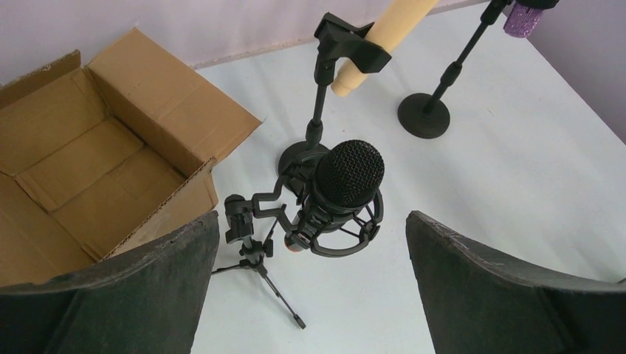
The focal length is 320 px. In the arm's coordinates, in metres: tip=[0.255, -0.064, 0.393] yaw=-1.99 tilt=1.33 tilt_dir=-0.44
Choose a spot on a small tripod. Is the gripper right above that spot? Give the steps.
Small tripod: pixel (257, 250)
Where the gripper would land: (296, 298)
Offset right in the picture ~ -0.061 m
Offset up in the picture ~ 0.064 m
Picture right, in the arm's axes = (cos(yaw), sin(yaw)) = (cos(-1.99), sin(-1.99)) = (-0.407, -0.913)
Picture up, in the arm's axes = (-sin(yaw), cos(yaw)) = (0.913, -0.407)
Move = offset right * picture right + offset up * picture up = -0.061 * (-0.407, -0.913) + 0.064 * (0.913, -0.407) = (0.083, 0.030) m
Goal = tip + move = (0.255, -0.064) + (0.083, 0.030) = (0.338, -0.034) m
Distance to move = sqrt(0.083**2 + 0.030**2) = 0.088 m
Lined up (within 0.02 m)? 0.088 >= 0.02, so no
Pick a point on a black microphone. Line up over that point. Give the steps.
Black microphone: pixel (342, 184)
Where the gripper would land: (296, 298)
Offset right in the picture ~ 0.025 m
Offset up in the picture ~ 0.046 m
Picture right, in the arm's axes = (cos(yaw), sin(yaw)) = (cos(-1.99), sin(-1.99)) = (-0.407, -0.913)
Picture up, in the arm's axes = (-sin(yaw), cos(yaw)) = (0.913, -0.407)
Move = offset right * picture right + offset up * picture up = 0.025 * (-0.407, -0.913) + 0.046 * (0.913, -0.407) = (0.032, -0.042) m
Goal = tip + move = (0.255, -0.064) + (0.032, -0.042) = (0.287, -0.106) m
Distance to move = sqrt(0.032**2 + (-0.042)**2) = 0.053 m
Lined up to begin with (within 0.02 m)? 0.053 >= 0.02, so no
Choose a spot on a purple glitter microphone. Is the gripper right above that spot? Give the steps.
Purple glitter microphone: pixel (518, 20)
Where the gripper would land: (296, 298)
Offset right in the picture ~ 0.282 m
Offset up in the picture ~ 0.323 m
Picture right, in the arm's axes = (cos(yaw), sin(yaw)) = (cos(-1.99), sin(-1.99)) = (-0.407, -0.913)
Picture up, in the arm's axes = (-sin(yaw), cos(yaw)) = (0.913, -0.407)
Move = offset right * picture right + offset up * picture up = 0.282 * (-0.407, -0.913) + 0.323 * (0.913, -0.407) = (0.180, -0.389) m
Goal = tip + move = (0.255, -0.064) + (0.180, -0.389) = (0.435, -0.453) m
Distance to move = sqrt(0.180**2 + (-0.389)**2) = 0.429 m
Lined up (within 0.02 m)? 0.429 >= 0.02, so no
